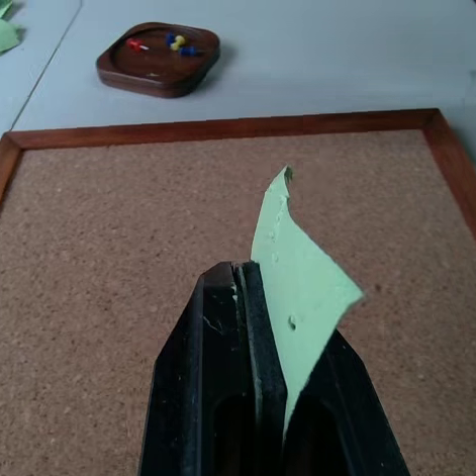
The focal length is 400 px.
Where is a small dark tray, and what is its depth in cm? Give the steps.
Pixel: (158, 61)
Endpoints: (107, 48), (210, 69)
Size in pixels = sqrt((210 - 107)**2 + (69 - 48)**2) = 105 px
Real size ~ 8.8 cm
Depth = focal length * real size / size in pixels = 400 * 8.8 / 105 = 33.5 cm
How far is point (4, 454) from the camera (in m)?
0.155
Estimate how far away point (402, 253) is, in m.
0.199
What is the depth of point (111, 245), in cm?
21.3
